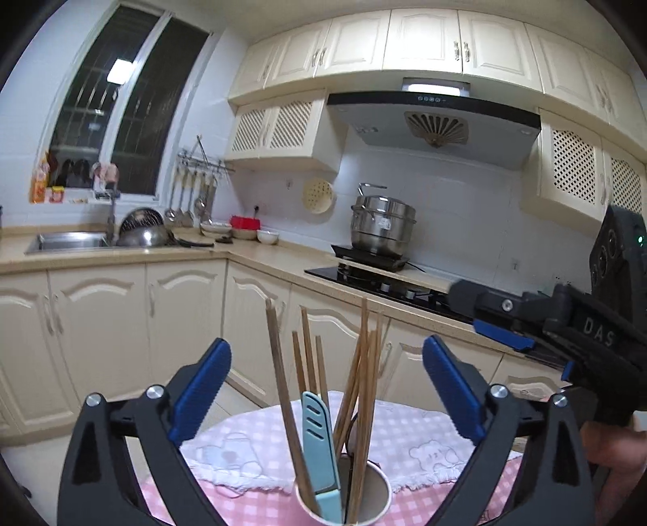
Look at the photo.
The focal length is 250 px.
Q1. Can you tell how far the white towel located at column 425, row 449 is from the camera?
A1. 294 mm.

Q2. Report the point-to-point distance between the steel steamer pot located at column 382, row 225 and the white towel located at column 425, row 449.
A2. 848 mm.

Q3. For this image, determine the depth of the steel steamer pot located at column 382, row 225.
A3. 996 mm.

